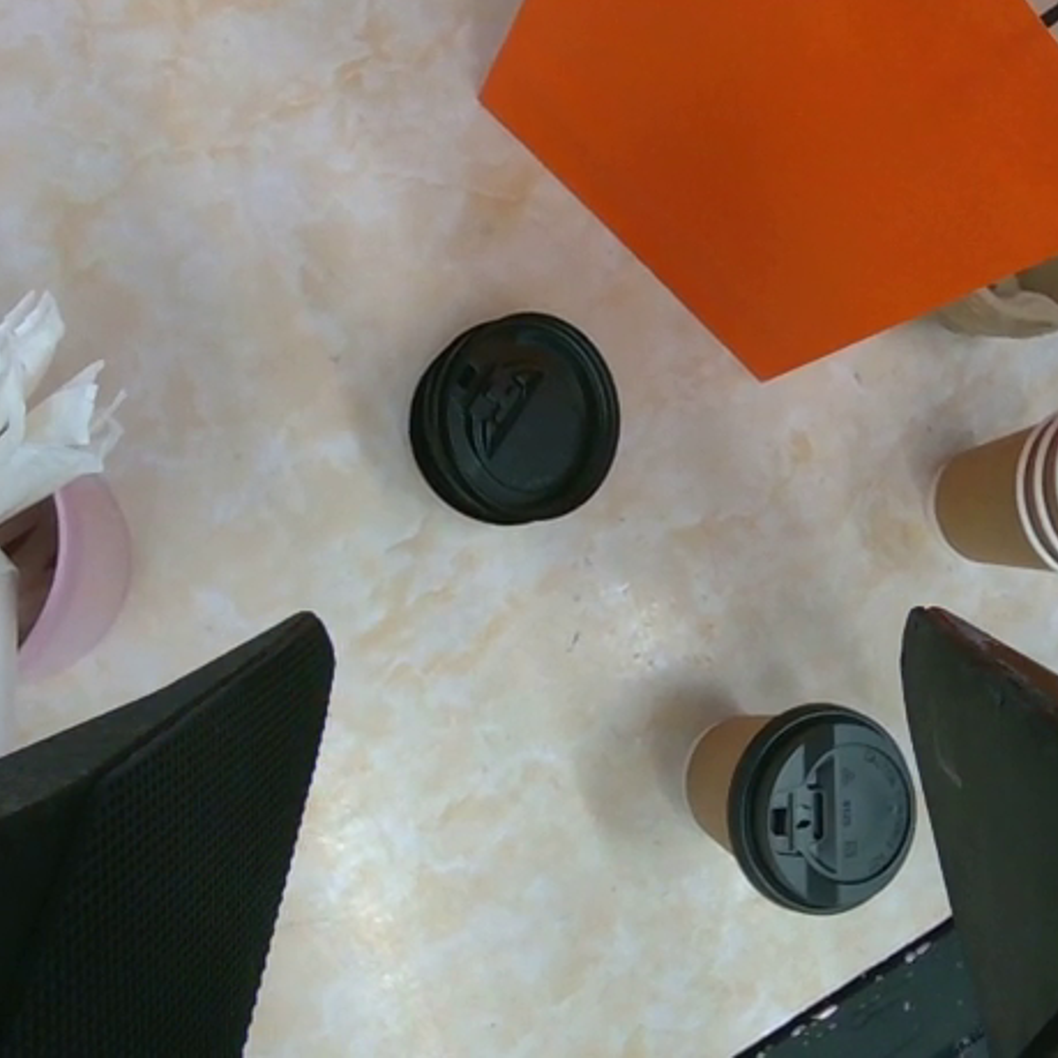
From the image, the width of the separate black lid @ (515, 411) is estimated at 9.8 centimetres.
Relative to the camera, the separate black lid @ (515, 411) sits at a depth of 45.3 centimetres.
